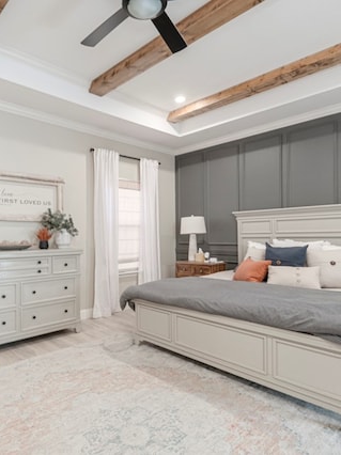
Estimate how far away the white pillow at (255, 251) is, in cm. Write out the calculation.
Edge pixels: (243, 258), (265, 258)
Actual span ≈ 28.7 cm
Span in pixels = 265 − 243 = 22 px
Focal length ≈ 320 px
Depth = focal length × actual span / span in pixels = 320 × 28.7 / 22 = 417.5 cm
